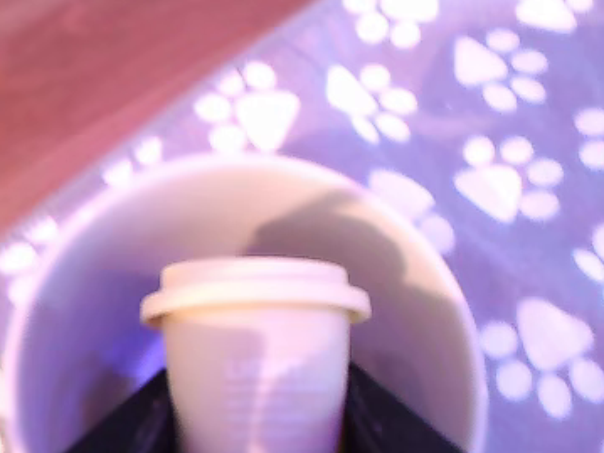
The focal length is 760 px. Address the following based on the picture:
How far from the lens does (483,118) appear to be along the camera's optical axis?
0.222m

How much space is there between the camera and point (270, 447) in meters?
0.104

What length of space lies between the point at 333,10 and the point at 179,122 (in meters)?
0.061

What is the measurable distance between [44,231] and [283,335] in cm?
10.3

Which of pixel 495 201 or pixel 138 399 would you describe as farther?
pixel 495 201

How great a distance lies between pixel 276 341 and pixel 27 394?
0.039 m

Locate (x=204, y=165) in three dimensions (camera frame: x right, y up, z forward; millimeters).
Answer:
(-16, 10, 128)

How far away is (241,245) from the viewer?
0.146 m

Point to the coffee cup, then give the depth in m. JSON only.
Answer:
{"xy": [423, 300], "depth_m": 0.132}

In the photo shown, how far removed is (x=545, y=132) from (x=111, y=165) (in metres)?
0.121

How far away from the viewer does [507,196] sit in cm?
21.3

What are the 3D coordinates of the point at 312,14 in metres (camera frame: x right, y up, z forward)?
(0.003, 0.063, 0.228)

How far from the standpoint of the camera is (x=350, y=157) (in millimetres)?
210

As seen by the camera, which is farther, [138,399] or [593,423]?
[593,423]

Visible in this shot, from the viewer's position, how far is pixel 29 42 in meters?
0.211

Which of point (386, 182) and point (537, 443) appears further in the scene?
point (386, 182)

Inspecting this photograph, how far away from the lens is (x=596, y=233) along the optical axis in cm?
21.2

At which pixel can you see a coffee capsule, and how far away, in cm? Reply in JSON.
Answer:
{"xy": [256, 403], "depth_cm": 10.4}

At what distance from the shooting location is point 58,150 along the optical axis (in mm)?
198
